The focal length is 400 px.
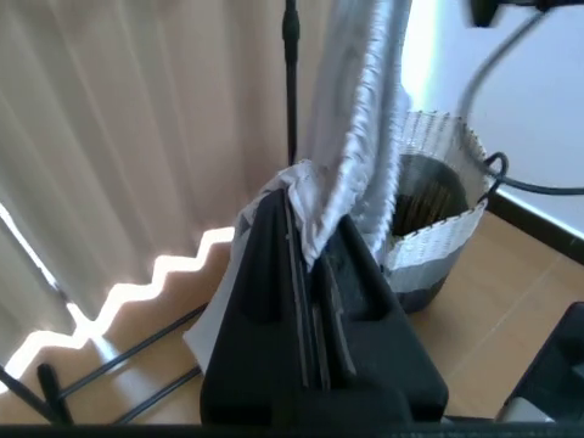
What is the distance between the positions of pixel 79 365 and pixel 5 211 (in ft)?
1.63

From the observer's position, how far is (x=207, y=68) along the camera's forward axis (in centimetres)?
96.7

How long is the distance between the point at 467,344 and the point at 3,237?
125.1 centimetres

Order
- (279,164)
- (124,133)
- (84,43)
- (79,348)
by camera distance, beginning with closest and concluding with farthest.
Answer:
(84,43)
(124,133)
(79,348)
(279,164)

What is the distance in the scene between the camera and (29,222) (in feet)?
2.91

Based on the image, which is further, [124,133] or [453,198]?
[453,198]

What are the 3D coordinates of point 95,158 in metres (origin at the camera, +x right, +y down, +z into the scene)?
(-0.470, -0.144, 0.910)

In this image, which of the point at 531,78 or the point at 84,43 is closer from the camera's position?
the point at 84,43

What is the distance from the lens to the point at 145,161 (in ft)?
3.30

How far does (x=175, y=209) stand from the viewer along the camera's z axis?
1.17 metres

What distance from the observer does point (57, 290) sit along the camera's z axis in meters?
1.04

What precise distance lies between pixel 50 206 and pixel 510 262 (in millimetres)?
1394

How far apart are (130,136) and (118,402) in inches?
27.33

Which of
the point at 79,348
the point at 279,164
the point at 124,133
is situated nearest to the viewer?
the point at 124,133

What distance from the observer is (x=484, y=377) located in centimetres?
110.2

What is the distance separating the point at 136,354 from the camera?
1.11 m

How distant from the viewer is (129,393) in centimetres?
102.7

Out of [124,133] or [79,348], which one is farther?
[79,348]

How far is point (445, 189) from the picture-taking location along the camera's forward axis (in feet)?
4.16

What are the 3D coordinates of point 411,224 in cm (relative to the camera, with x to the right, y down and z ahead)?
(40.0, 1.8, 136.0)

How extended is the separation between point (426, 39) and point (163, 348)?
4.442 ft

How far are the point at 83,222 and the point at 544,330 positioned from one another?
133.5 centimetres

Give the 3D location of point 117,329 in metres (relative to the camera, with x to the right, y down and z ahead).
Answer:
(-0.531, 0.334, 1.160)
